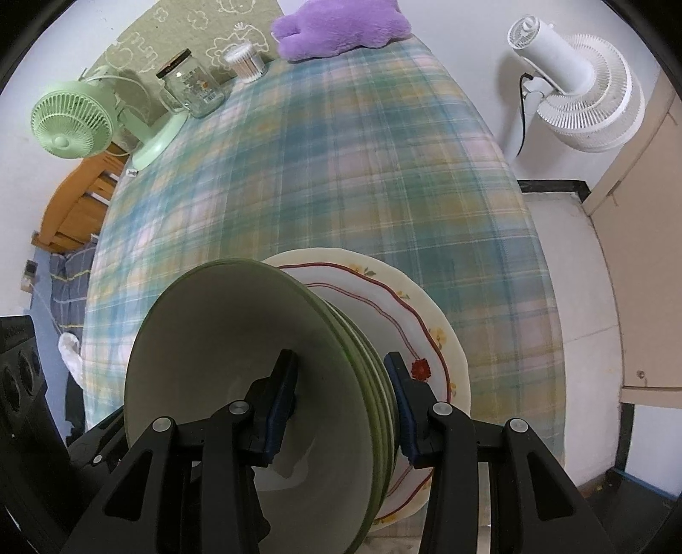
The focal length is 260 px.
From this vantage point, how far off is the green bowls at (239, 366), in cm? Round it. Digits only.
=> 13
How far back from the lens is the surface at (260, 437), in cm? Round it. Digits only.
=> 7
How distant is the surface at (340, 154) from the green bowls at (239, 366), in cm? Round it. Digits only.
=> 22
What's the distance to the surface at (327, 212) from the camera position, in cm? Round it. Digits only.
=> 23
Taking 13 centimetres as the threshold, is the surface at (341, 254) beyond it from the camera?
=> yes
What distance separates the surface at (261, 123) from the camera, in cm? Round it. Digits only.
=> 30
